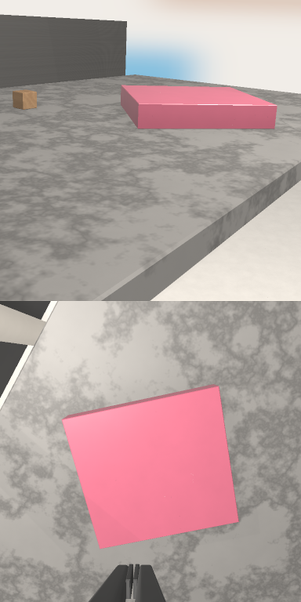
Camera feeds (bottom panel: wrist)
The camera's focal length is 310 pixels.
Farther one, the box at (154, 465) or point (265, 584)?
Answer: Point (265, 584).
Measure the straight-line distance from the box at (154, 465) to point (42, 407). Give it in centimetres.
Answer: 18.5cm.
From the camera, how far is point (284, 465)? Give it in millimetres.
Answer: 483mm.
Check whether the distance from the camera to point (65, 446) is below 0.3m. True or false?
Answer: False.
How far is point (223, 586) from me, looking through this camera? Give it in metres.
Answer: 0.545m.
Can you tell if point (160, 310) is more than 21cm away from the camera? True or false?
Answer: True.
